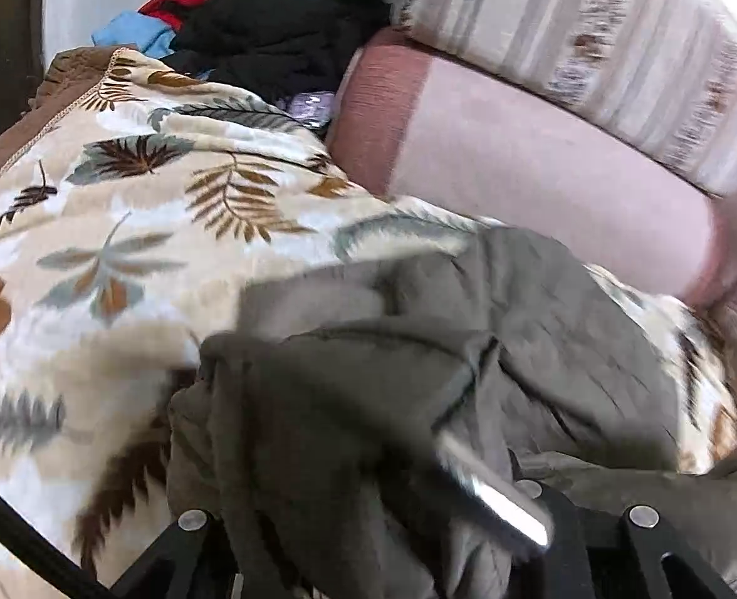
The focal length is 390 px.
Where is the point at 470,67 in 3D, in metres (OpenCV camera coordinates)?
(0.137, -0.339, 0.472)

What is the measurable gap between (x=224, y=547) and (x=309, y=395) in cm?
4.2

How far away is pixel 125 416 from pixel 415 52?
1.828ft

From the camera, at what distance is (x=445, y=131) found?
48.7 centimetres

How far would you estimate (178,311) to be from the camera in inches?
12.89

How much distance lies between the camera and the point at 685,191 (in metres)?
0.53

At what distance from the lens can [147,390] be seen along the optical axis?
280 mm

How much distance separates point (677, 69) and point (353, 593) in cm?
73.4

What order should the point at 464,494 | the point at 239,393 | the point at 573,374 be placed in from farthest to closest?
1. the point at 573,374
2. the point at 239,393
3. the point at 464,494

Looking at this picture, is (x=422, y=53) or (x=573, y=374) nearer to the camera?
(x=573, y=374)

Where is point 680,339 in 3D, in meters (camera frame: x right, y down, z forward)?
(0.567, 0.069, 0.535)

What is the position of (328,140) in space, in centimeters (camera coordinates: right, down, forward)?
(-6.5, -24.2, 55.4)

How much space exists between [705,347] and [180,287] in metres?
0.90

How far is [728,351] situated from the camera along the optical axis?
1.743ft

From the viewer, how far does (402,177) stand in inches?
20.78

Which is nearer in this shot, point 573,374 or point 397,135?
point 573,374

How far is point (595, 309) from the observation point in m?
0.28

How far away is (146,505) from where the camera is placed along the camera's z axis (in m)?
0.23

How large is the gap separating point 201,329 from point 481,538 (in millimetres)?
322

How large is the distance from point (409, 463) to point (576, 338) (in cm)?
24.2

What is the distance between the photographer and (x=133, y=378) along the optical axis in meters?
0.28

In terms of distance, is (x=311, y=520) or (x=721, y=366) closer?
(x=311, y=520)

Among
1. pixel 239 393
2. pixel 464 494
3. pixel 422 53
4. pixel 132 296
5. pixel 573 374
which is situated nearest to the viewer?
pixel 464 494
